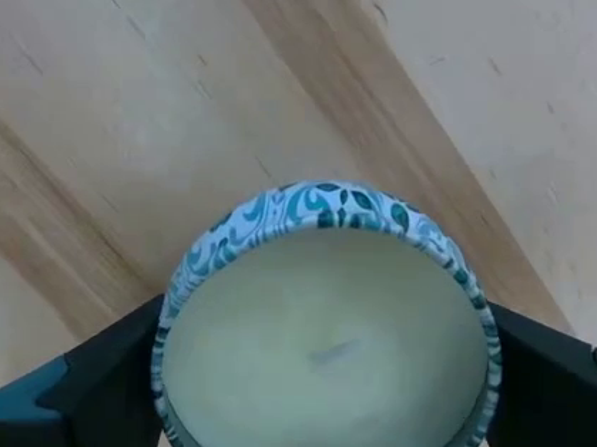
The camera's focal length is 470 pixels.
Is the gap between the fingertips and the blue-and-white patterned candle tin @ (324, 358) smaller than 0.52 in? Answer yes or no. No.
